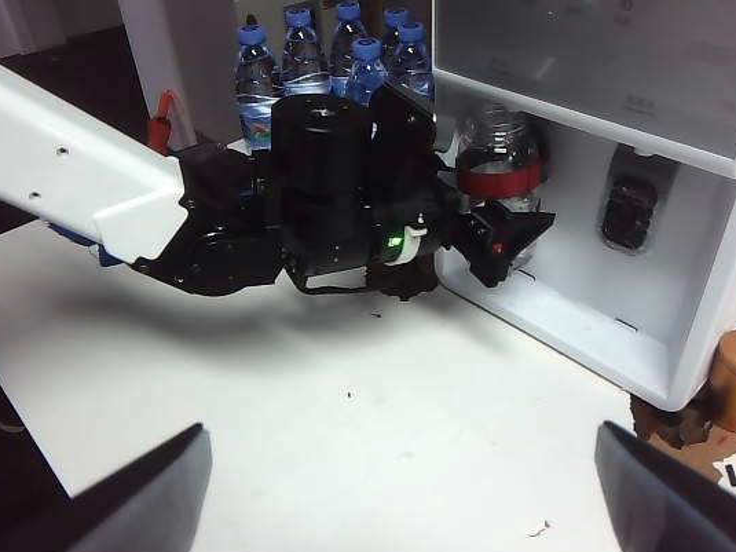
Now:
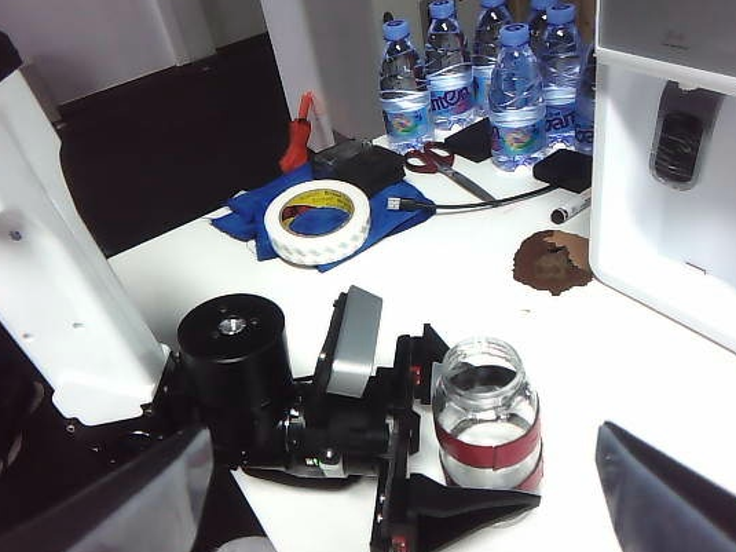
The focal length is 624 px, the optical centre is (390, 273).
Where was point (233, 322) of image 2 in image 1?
moved
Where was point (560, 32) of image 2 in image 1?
[411, 49]
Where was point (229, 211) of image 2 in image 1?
hidden
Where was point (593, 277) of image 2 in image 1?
[438, 283]
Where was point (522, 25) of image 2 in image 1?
[374, 40]
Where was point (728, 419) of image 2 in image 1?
[550, 411]
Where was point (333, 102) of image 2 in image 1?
[195, 102]
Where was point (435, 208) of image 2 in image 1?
hidden
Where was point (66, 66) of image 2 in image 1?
out of view
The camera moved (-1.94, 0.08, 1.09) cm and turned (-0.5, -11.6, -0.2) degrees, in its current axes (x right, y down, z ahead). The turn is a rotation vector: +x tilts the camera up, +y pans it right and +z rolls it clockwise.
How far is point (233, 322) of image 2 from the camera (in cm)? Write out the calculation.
Match in image 1: it moved, so can't triangulate
Depth by eye ≈ 37.2 cm
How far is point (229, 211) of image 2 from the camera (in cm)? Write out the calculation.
Match in image 1: hidden, so can't triangulate
Depth by eye ≈ 80.8 cm
